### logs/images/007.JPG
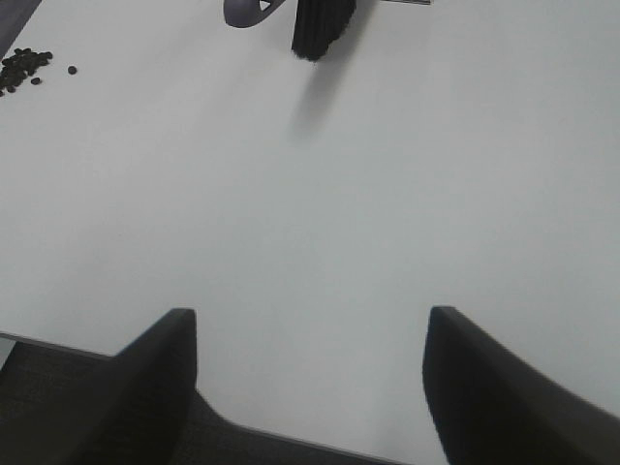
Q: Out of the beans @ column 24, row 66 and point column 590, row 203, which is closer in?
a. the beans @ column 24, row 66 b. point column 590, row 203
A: b
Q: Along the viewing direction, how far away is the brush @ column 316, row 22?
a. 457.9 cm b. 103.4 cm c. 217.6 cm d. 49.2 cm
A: d
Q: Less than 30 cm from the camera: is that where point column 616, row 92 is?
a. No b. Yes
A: a
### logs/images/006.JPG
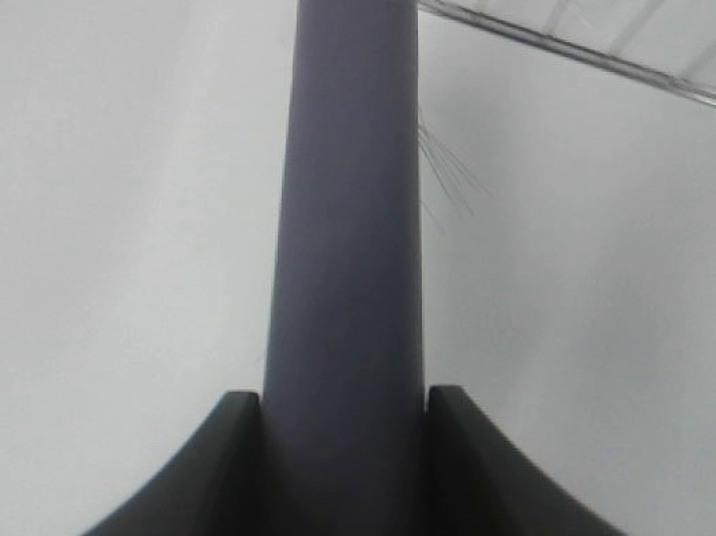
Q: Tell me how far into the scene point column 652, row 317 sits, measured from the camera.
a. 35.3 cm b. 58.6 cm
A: a
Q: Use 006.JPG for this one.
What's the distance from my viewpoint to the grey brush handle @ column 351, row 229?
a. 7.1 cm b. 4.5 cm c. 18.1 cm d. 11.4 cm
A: d
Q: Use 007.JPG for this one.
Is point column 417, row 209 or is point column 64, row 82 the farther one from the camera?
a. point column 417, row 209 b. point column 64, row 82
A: b
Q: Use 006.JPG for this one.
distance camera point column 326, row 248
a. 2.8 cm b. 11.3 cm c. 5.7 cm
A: b
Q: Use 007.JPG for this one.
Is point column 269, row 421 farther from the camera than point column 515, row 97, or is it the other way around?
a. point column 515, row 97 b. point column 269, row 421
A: a
